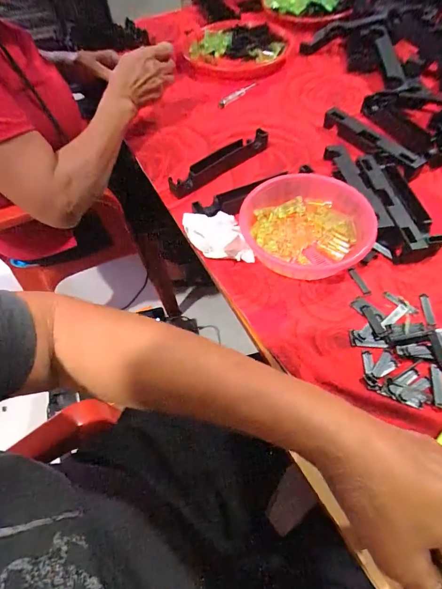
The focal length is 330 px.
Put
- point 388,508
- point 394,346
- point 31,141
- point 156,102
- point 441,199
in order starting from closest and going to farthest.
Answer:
point 388,508, point 394,346, point 31,141, point 441,199, point 156,102

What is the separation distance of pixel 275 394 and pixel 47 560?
157 millimetres

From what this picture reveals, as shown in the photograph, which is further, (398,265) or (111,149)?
(111,149)

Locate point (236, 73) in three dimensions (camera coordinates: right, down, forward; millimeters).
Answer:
(36, -508, 757)

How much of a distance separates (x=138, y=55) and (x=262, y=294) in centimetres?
49.5

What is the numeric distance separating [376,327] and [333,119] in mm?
391

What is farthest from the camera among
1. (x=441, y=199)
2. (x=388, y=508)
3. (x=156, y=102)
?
(x=156, y=102)

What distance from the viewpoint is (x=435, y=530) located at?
172 mm

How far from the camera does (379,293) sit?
413 mm

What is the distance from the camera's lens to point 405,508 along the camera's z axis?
174 mm

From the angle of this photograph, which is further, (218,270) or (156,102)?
(156,102)

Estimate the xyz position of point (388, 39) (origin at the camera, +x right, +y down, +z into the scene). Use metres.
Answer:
(0.363, -0.552, 0.715)

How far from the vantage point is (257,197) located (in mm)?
463

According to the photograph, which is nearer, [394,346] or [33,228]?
[394,346]

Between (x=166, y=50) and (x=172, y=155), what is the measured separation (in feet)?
0.525

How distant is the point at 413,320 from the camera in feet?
1.283

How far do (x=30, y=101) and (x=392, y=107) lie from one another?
24.62 inches

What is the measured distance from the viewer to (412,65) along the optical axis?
2.325ft

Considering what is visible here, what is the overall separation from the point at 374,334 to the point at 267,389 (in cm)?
23.4

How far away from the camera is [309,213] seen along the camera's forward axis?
0.477 m

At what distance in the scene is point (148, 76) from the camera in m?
0.554

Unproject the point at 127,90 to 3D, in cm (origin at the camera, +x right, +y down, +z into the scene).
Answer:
(-16.3, -35.7, 57.7)

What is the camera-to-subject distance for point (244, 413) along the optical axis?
20.0cm
